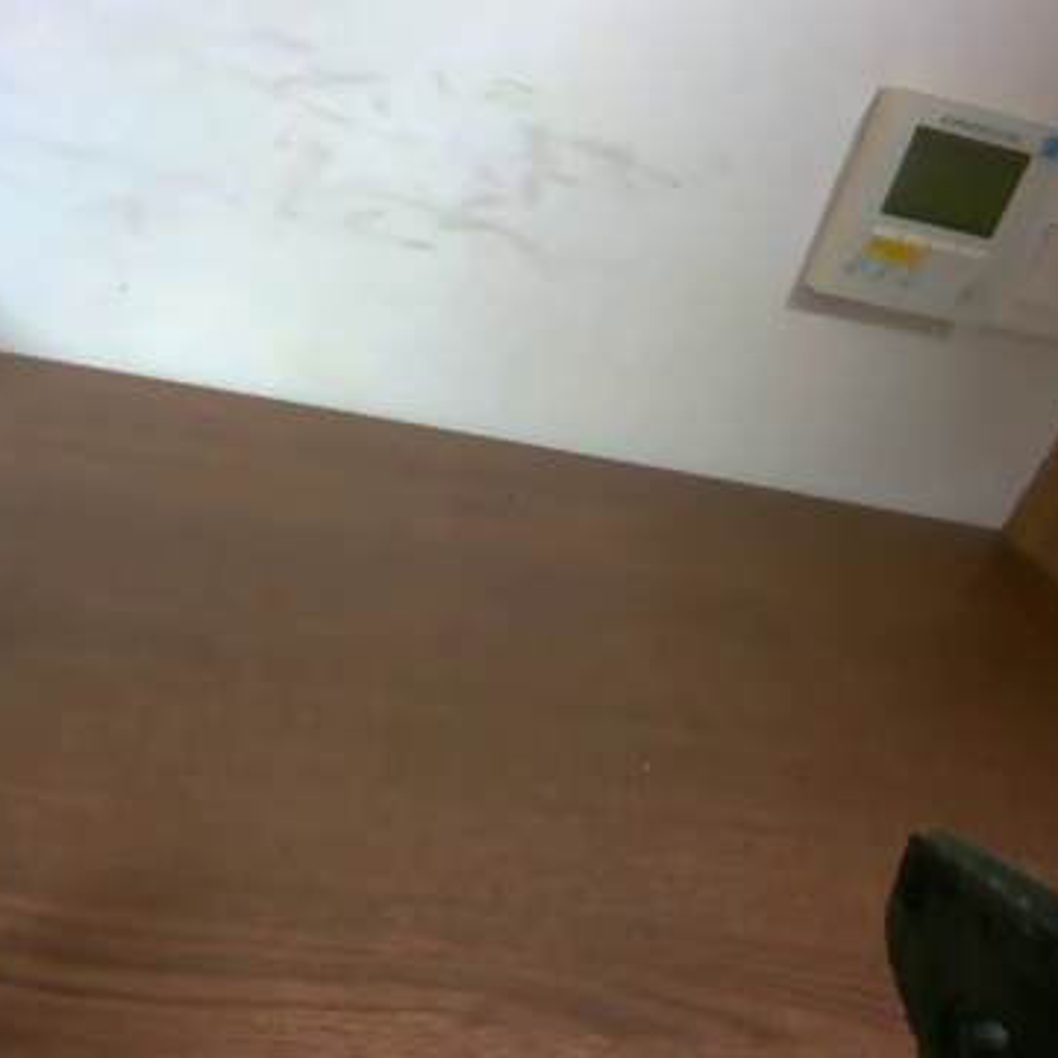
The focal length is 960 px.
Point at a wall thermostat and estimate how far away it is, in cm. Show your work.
Location: (944, 248)
Endpoints: (949, 320), (998, 114)
Size in pixels = sqrt((998 - 949)^2 + (320 - 114)^2) = 212 px
Physical size: about 12.9 cm
Depth = focal length * physical size / size in pixels = 960 * 12.9 / 212 = 58.4 cm
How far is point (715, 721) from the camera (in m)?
0.427
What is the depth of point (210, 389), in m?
0.612
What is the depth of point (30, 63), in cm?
51.9
